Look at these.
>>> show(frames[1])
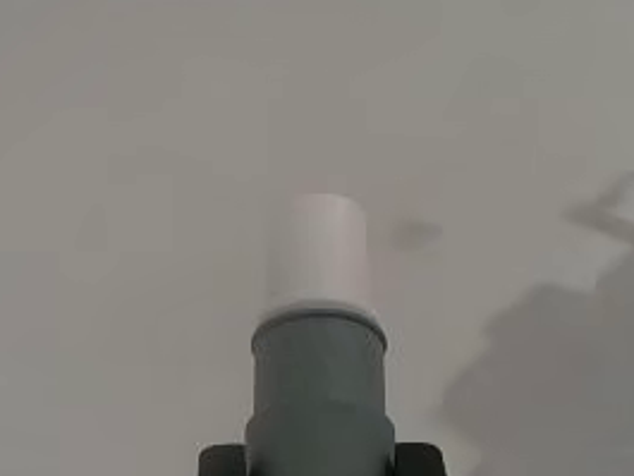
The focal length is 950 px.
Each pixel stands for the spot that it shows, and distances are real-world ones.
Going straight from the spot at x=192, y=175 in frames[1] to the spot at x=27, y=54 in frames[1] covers 15.1 centimetres.
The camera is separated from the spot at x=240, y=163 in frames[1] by 46.0 centimetres.
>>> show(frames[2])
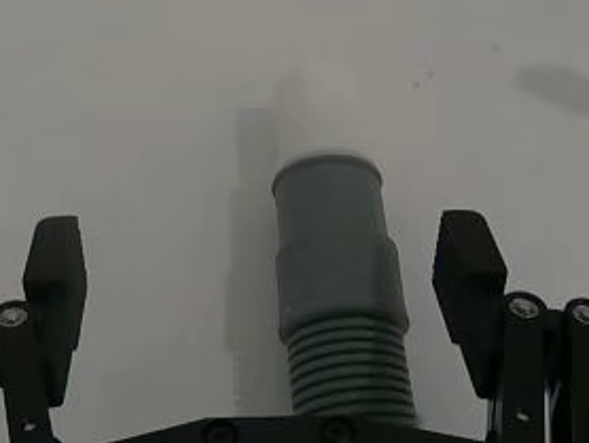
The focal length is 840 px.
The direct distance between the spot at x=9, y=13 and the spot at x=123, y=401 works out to 11.2 centimetres.
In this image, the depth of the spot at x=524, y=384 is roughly 13.5 centimetres.
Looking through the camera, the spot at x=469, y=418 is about 19.0 centimetres away.
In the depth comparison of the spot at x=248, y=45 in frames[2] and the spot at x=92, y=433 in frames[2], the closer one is the spot at x=92, y=433 in frames[2].
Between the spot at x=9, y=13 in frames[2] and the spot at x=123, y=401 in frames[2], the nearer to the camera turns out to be the spot at x=123, y=401 in frames[2].
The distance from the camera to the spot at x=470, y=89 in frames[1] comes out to 51.0 centimetres.
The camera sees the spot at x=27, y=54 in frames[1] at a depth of 53.6 centimetres.
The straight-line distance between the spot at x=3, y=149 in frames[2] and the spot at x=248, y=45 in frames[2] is 7.1 centimetres.
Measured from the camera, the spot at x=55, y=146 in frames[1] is 46.9 centimetres away.
